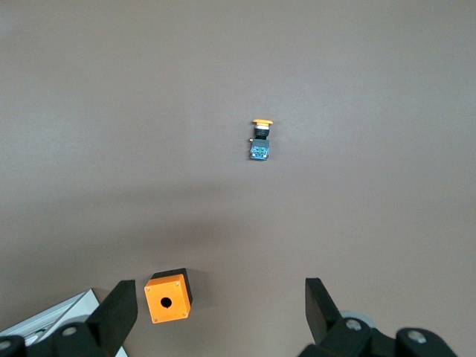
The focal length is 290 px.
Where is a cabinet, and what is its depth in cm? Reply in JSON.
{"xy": [168, 294], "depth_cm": 55.6}
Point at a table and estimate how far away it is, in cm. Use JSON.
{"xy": [219, 309], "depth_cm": 62.7}
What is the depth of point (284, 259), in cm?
61.3
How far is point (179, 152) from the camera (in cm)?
58.9
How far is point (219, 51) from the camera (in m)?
0.57
